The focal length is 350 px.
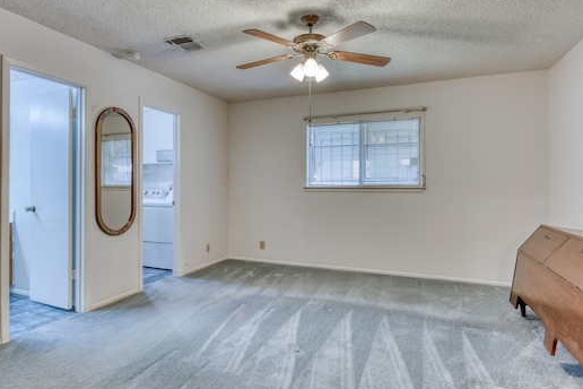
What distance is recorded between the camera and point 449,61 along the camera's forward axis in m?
3.49

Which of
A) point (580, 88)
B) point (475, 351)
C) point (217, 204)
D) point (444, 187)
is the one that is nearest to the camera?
point (475, 351)

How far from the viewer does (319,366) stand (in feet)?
7.24

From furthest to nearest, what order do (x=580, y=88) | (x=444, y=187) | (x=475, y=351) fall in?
(x=444, y=187)
(x=580, y=88)
(x=475, y=351)

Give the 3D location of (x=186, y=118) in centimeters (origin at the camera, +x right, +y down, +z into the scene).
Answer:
(-132, -96, 429)

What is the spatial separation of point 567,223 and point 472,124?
1375mm

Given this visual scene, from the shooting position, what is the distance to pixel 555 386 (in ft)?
6.65

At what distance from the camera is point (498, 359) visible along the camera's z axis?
2325mm

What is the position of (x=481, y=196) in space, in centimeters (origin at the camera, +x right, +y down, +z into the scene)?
(218, 2, 405)

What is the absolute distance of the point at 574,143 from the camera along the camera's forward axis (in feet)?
10.5

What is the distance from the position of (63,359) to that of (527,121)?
4734 millimetres

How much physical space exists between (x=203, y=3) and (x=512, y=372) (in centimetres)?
306

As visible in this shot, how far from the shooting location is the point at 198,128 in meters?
4.52

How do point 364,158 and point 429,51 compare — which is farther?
point 364,158

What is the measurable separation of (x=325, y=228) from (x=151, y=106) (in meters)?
2.64

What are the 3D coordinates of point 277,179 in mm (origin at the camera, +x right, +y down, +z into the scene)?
(-209, -222, 4956)

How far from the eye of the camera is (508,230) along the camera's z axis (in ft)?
13.0

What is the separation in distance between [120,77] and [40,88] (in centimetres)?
81

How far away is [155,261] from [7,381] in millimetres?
2686

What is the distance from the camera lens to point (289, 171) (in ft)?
16.0

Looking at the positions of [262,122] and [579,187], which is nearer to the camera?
[579,187]

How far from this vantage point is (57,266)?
10.3ft
